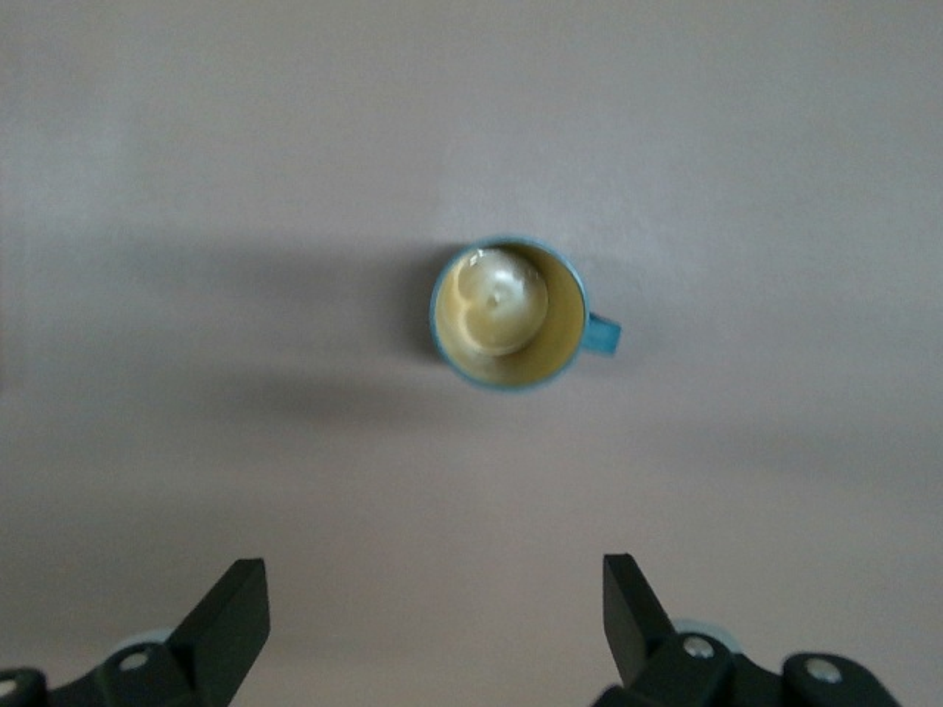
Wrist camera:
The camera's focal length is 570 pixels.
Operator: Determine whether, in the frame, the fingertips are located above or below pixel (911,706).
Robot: above
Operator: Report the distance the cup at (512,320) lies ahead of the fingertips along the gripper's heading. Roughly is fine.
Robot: approximately 23 cm
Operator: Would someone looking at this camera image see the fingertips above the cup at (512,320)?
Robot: no
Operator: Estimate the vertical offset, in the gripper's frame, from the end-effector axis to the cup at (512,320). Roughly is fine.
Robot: up 6 cm
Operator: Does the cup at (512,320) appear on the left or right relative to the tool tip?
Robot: right
